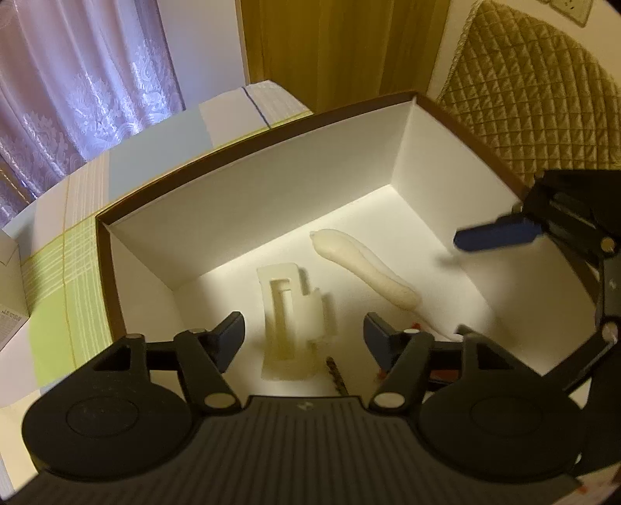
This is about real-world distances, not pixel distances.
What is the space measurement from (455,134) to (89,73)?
1.255 metres

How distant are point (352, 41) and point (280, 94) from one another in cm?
19.8

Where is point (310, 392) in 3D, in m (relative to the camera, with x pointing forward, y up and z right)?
(0.199, -0.109, 0.004)

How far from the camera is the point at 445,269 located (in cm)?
24.7

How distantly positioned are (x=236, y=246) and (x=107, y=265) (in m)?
0.118

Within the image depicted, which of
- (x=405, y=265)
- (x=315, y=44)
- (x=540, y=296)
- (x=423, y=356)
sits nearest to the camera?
(x=423, y=356)

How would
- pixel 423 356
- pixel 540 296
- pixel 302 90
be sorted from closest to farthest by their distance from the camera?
pixel 423 356
pixel 540 296
pixel 302 90

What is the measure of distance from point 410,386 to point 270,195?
6.70 inches

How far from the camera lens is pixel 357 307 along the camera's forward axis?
0.760 feet

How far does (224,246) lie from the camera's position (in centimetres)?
22.9

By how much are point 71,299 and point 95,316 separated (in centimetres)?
4.4

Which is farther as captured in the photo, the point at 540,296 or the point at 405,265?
the point at 405,265

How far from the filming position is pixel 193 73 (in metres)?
0.708

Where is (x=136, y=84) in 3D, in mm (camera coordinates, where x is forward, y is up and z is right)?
(909, 679, -706)

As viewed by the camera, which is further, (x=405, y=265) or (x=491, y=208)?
(x=405, y=265)

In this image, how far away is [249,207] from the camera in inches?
8.12

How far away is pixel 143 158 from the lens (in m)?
0.322

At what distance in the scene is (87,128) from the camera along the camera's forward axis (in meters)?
0.912

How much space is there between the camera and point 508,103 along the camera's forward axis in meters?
0.425

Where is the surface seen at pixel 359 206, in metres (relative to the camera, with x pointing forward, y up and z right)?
(0.279, 0.041, 0.053)

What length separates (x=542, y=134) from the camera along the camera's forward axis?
0.388 meters

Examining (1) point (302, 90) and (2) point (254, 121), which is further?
(1) point (302, 90)

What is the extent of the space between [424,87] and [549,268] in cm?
68.2
